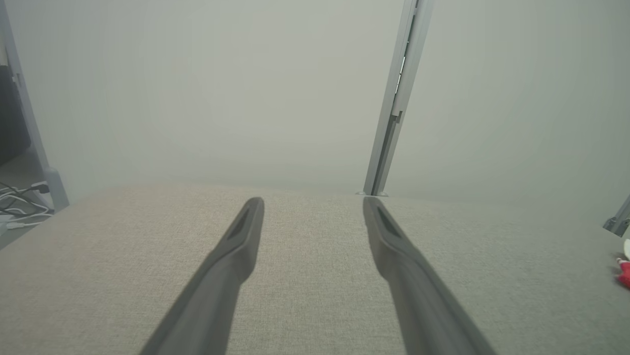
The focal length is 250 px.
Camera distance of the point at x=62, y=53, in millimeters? 603
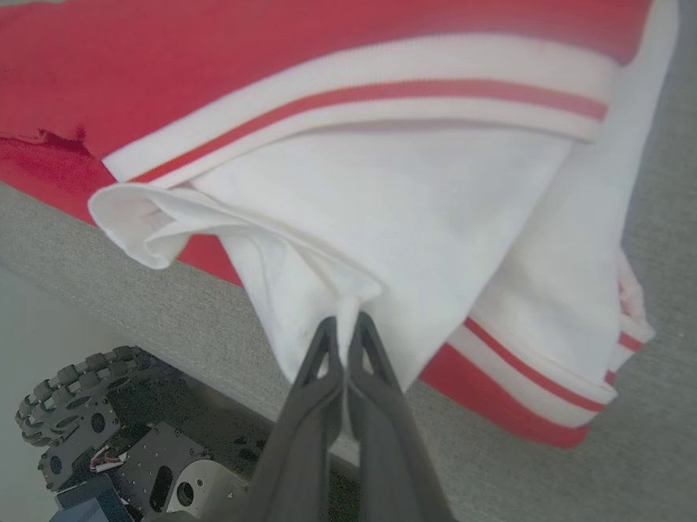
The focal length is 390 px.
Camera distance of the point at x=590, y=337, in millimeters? 112
